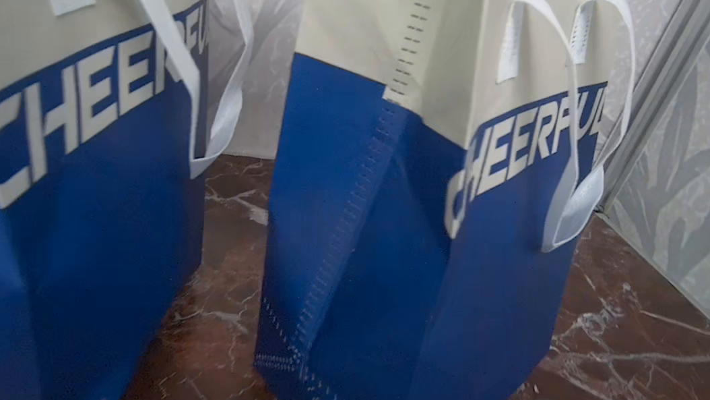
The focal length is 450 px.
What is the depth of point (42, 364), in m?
0.178
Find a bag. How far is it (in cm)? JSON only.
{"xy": [438, 182], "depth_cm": 15.8}
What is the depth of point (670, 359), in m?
0.390
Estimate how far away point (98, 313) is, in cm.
20.4
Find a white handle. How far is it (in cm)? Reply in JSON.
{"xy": [573, 202], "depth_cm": 20.9}
